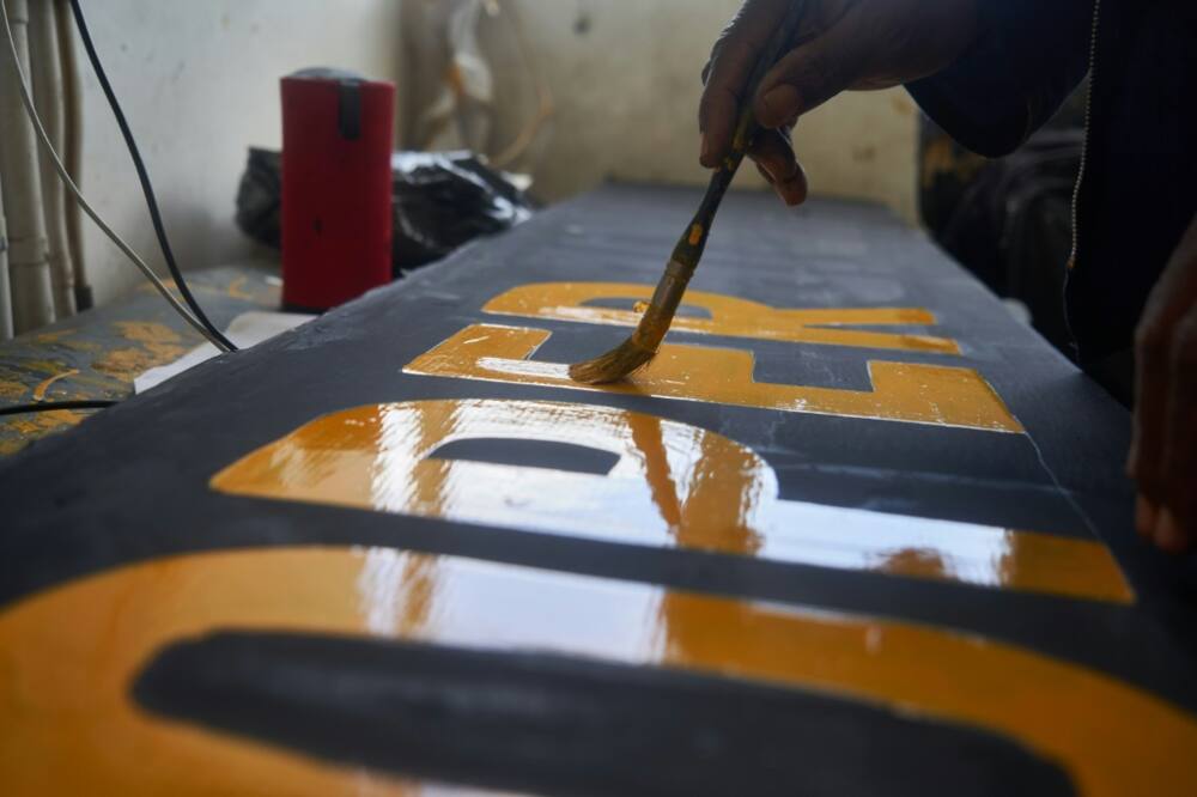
(1) What width must the gripper clear to close on the red container in cm? A rough figure will do.
Solution: 8
(2) Say which is nearer to the lens: the black plastic bag or the brush bristles.
Solution: brush bristles
(3) Measure the red container for me, longest side. Measure in cm. A rough figure will do.
Solution: 18
